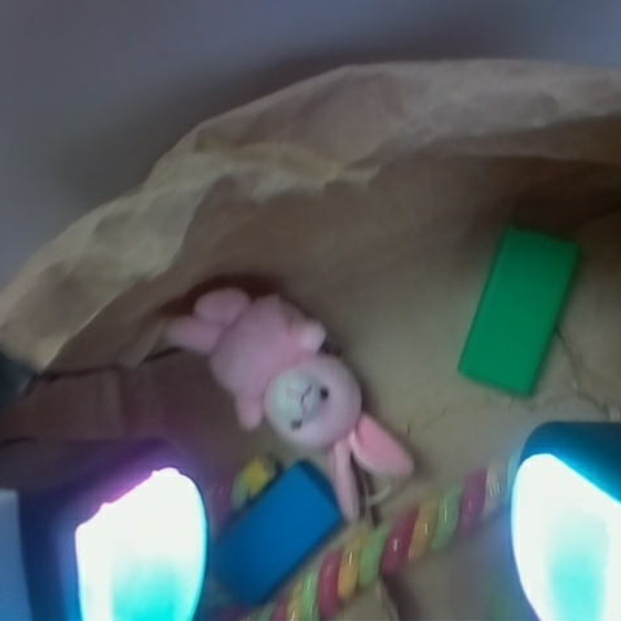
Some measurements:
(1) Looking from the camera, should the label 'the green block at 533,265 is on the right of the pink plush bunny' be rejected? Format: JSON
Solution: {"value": "no"}
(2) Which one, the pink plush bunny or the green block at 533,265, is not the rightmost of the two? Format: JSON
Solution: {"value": "the pink plush bunny"}
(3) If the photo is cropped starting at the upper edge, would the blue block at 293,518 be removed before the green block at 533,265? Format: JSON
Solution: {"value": "no"}
